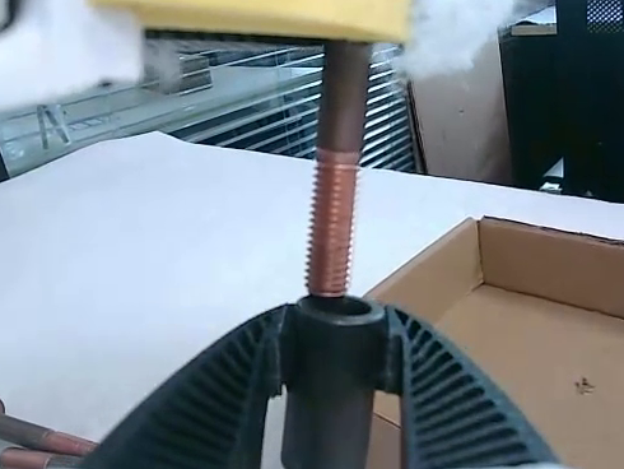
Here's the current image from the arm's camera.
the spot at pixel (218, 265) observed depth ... 15.2 in
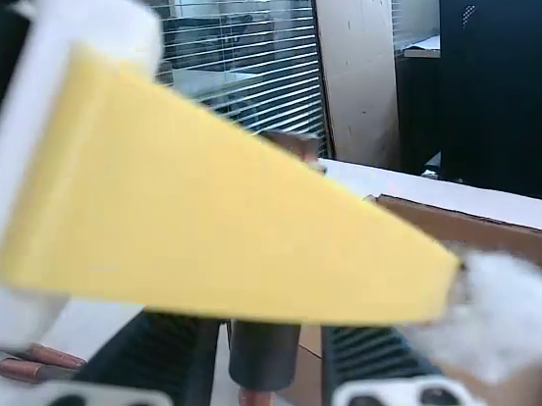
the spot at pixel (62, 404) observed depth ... 2.9 in
